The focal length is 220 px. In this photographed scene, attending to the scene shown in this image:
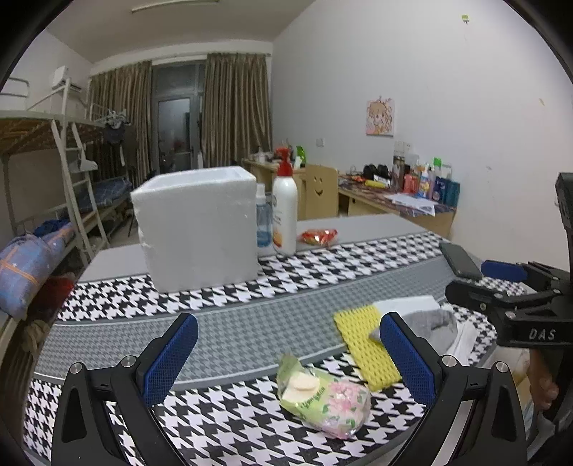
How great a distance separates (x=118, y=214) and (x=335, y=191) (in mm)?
2995

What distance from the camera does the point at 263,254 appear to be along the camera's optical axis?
0.422 meters

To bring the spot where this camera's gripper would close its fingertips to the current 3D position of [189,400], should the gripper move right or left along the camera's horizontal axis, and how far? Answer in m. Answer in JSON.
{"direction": "left", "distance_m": 0.093}

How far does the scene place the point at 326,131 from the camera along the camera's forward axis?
2037 millimetres

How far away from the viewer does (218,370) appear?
19.5cm

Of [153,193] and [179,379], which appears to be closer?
[179,379]

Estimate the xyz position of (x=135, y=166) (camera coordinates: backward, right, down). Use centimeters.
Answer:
(-273.2, -244.4, -132.4)

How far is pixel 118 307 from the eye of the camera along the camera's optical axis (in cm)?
25.6

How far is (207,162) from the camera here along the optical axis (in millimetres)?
3283

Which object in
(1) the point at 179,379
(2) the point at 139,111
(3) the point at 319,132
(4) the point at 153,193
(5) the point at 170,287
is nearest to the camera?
(1) the point at 179,379

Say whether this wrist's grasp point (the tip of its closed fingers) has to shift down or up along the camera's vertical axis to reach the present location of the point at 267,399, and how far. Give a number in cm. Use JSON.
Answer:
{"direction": "down", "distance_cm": 10.3}

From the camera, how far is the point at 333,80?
5.519 feet

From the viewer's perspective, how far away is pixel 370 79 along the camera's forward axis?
1.284m

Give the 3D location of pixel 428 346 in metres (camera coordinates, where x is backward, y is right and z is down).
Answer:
(-0.073, 0.059, 0.041)

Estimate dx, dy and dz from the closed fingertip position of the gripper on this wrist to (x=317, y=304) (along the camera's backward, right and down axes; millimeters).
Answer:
(-167, 41, 41)

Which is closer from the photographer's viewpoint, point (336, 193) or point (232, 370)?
point (232, 370)

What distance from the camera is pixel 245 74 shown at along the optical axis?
2.832 m

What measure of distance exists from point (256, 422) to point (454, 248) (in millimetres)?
558

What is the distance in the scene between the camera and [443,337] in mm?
206

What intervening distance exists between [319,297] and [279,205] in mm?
175

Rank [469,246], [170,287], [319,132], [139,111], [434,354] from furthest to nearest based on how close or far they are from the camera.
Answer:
[139,111], [319,132], [469,246], [170,287], [434,354]

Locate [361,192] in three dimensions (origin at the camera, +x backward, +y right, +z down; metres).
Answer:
(-1.022, 0.360, -0.280)

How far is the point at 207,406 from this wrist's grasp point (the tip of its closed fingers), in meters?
0.134

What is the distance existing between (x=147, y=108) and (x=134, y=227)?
1.960m

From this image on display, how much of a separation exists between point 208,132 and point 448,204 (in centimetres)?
347.8

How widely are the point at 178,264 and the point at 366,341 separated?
265mm

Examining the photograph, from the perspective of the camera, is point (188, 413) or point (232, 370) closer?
point (188, 413)
